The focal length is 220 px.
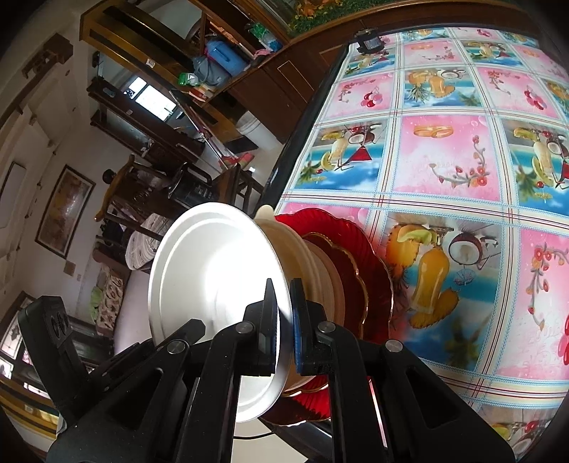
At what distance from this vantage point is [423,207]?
0.593 feet

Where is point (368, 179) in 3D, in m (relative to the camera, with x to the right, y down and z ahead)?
(0.102, -0.062, 0.236)

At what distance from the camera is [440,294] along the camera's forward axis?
0.140 m

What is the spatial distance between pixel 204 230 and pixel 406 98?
328 mm

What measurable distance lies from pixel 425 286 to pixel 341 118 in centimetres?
28.5

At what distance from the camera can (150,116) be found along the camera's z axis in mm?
2747

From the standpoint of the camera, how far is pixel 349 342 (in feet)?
0.227

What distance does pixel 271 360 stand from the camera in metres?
0.068

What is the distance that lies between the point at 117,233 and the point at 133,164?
10.684 feet

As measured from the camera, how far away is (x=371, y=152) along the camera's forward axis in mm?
249

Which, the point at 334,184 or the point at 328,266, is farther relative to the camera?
the point at 334,184

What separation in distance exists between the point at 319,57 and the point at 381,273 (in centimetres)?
143.4

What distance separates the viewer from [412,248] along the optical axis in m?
0.173

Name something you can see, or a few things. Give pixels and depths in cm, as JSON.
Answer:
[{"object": "cream bowl", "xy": [306, 264], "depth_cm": 12.8}]

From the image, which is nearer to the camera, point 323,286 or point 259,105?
point 323,286

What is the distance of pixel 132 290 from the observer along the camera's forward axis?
306.6 centimetres

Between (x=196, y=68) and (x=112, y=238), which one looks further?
(x=112, y=238)

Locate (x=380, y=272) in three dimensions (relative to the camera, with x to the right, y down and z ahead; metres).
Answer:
(0.072, 0.029, 0.146)
